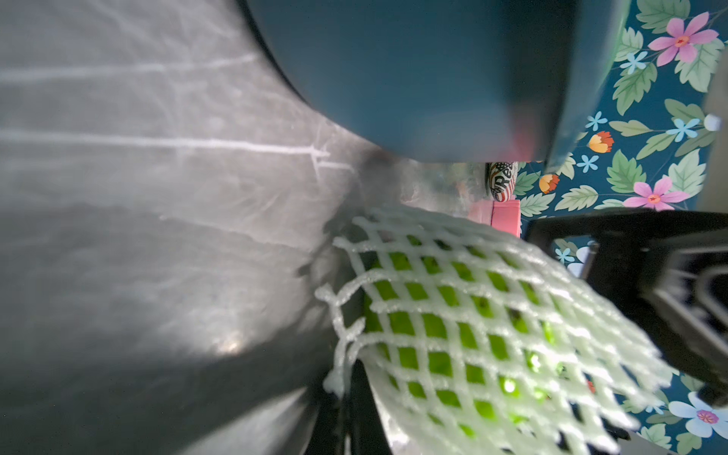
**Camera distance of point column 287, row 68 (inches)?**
Seen from the camera, point column 287, row 68 lies at a depth of 2.4in.

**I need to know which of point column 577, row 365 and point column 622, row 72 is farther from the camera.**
Of point column 577, row 365 and point column 622, row 72, the one with the larger depth is point column 622, row 72.

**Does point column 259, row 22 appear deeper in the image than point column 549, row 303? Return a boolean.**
false

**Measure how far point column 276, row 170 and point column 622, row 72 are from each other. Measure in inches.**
The direct distance between point column 276, row 170 and point column 622, row 72 works out to 29.4in.

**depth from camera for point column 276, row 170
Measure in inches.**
Relative to the camera, point column 276, row 170 sits at a depth of 2.4in.

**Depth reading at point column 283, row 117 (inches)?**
The depth of point column 283, row 117 is 2.4in.

